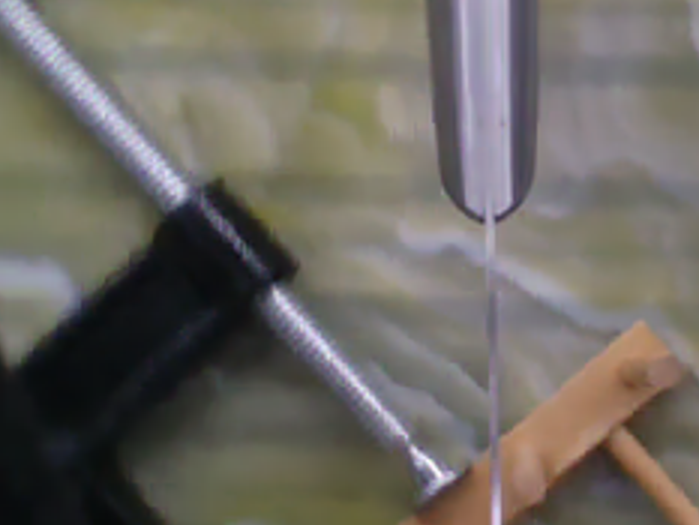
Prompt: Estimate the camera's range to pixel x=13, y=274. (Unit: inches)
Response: 18.5 in

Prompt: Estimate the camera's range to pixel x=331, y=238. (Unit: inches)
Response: 17.8 in

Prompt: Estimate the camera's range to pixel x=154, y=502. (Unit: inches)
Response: 18.0 in

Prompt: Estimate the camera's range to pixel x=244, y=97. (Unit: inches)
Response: 18.1 in

